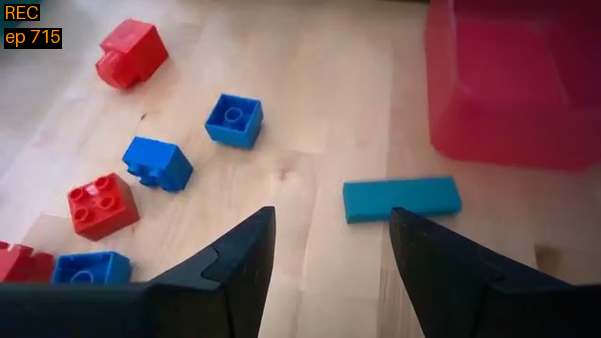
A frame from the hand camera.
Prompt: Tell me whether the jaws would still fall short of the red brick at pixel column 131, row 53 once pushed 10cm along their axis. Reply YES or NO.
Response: YES

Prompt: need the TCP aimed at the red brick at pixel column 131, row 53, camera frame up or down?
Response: up

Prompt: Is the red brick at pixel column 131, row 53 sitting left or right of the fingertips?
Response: left

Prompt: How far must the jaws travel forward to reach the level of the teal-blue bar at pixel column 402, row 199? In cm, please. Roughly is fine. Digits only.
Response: 8

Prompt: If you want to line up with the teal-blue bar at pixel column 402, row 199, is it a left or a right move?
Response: right

